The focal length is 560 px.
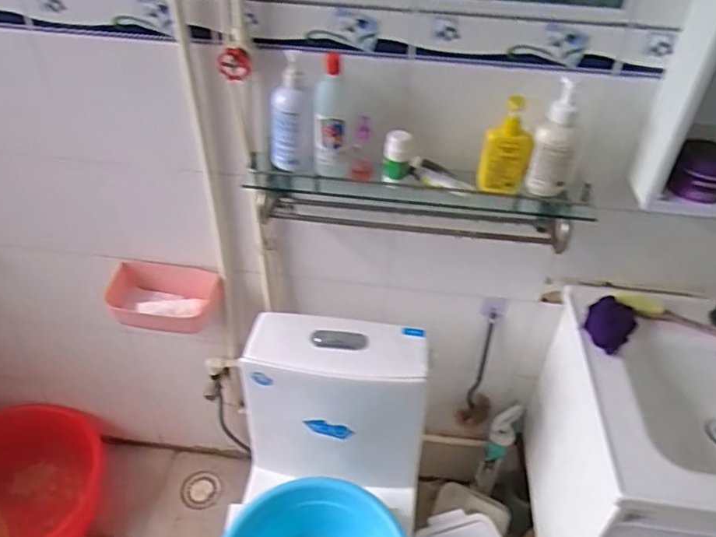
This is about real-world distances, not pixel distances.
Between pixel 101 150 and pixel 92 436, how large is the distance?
101.0 cm

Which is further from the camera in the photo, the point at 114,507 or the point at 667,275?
the point at 114,507

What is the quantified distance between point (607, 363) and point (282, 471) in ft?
2.45

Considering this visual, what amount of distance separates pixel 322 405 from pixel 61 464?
1.02 meters

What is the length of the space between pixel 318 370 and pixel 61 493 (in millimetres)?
1086

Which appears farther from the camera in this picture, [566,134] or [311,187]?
[311,187]

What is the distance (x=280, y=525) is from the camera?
1.11 meters

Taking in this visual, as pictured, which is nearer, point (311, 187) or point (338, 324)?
point (311, 187)

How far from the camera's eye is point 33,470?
1662 millimetres

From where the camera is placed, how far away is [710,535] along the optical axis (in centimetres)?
89.6

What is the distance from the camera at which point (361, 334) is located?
1.14m

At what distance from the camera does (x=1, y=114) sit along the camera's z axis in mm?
1088

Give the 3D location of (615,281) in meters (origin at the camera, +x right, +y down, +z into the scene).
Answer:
(0.543, 0.027, 1.189)

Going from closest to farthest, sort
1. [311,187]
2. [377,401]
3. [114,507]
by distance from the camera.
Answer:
[311,187], [377,401], [114,507]

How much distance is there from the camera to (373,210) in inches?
42.21

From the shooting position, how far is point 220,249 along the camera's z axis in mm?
1232

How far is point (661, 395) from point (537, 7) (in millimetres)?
768

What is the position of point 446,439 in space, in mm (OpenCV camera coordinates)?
(256, 496, 1639)

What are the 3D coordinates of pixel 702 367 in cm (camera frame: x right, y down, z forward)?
(67.5, 19.4, 110.7)

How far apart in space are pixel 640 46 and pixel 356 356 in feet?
2.38

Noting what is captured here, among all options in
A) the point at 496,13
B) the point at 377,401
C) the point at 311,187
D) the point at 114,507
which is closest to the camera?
the point at 496,13

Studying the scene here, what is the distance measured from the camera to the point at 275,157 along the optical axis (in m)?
1.02

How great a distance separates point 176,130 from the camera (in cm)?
103.8
